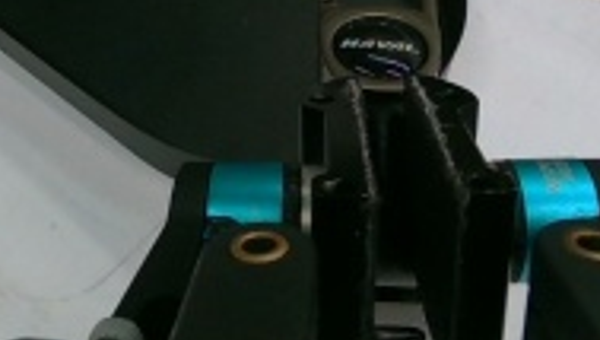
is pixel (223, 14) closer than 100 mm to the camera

Nope

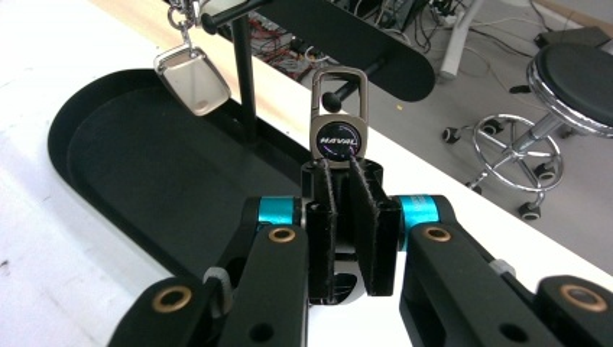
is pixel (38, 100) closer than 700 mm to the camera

Yep

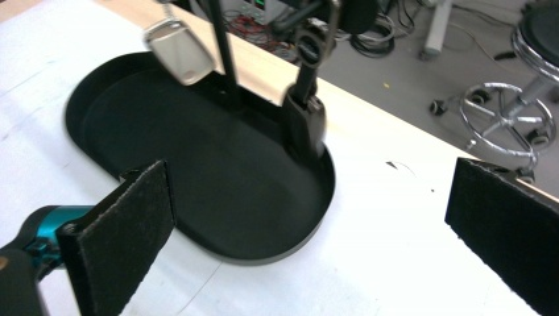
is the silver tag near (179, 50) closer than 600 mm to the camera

Yep

